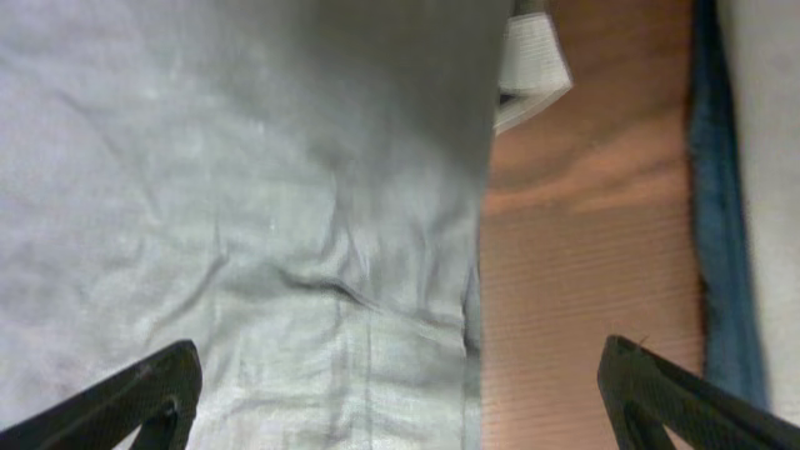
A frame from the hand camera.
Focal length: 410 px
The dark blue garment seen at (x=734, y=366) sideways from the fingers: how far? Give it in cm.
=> Right: 15.3 centimetres
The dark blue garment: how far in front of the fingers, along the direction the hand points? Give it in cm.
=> 6.8 centimetres
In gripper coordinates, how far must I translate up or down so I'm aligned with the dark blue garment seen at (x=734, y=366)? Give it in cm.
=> Down: 6.4 centimetres
